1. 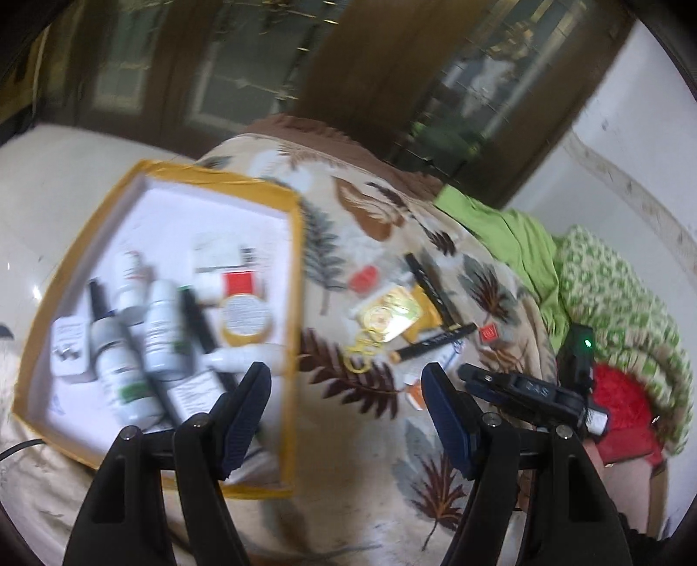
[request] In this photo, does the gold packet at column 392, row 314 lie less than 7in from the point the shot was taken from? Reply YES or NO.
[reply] NO.
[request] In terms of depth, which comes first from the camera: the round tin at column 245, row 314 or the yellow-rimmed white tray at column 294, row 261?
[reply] The round tin.
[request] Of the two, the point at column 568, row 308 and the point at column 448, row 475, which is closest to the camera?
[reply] The point at column 448, row 475.
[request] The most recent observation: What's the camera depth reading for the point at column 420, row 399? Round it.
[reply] 11in.
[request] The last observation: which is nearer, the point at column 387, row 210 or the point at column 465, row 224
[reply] The point at column 387, row 210.
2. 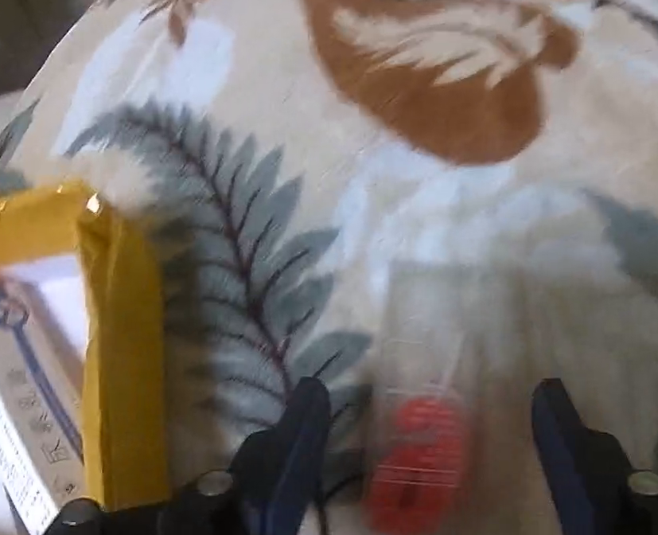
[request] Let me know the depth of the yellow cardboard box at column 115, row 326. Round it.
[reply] 5in.
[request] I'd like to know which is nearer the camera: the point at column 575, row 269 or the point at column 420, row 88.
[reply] The point at column 575, row 269.
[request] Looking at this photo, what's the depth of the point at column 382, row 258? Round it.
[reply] 7in.
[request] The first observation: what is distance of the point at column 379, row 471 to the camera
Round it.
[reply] 8in.
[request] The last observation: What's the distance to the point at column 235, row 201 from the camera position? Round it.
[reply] 7in.
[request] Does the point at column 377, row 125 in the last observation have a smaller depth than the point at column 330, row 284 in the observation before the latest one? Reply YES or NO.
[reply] YES.
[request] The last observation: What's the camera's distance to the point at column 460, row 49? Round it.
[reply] 7in.
